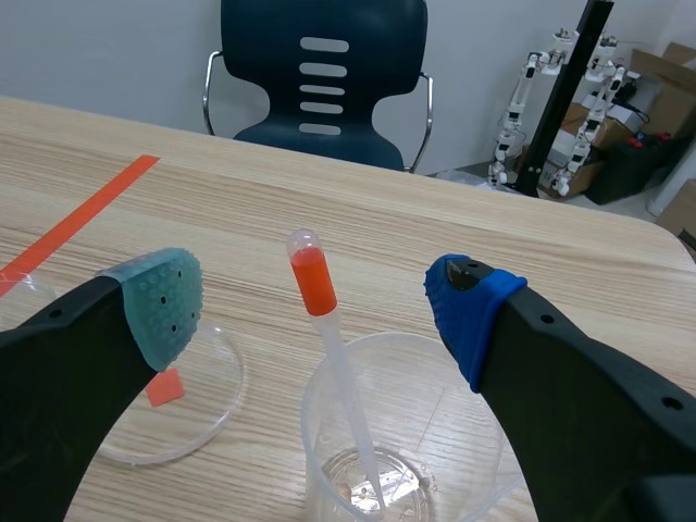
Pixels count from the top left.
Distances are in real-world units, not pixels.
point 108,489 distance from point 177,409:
4.8 cm
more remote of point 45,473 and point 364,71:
point 364,71
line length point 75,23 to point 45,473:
107.1 cm
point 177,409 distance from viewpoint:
23.8 cm
